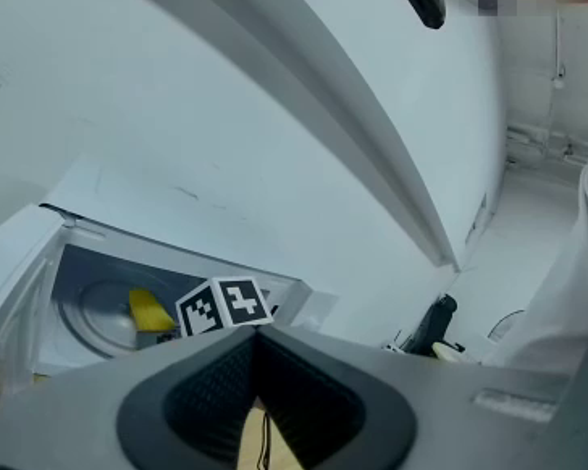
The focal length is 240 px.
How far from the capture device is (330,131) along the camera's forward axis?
79.8cm

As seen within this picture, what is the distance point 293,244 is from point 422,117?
0.710 metres

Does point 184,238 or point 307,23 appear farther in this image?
point 307,23

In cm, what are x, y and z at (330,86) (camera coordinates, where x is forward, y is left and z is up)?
(70.5, -13.0, 47.2)

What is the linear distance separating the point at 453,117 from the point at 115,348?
1521mm

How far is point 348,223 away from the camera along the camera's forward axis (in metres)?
1.089

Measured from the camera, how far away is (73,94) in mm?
314

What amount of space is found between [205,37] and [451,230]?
1.996 metres

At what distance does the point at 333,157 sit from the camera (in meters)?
0.861

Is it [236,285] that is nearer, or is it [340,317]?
[236,285]

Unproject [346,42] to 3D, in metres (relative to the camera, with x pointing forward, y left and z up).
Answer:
(0.500, -0.148, 0.467)

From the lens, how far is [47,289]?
0.156 metres

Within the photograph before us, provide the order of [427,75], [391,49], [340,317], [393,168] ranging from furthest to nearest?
[340,317], [393,168], [427,75], [391,49]

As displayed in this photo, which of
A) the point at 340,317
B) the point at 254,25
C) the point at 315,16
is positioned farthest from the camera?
the point at 340,317

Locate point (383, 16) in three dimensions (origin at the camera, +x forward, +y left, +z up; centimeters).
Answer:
(53.4, -28.4, 60.6)

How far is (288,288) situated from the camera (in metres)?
0.384

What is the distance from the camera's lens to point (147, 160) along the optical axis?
18.73 inches

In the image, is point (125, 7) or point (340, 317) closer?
point (125, 7)

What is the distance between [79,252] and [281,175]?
584mm

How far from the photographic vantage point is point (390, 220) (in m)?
1.354

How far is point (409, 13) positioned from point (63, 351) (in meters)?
1.168

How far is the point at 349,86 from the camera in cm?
66.0

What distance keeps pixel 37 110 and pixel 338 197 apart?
972mm
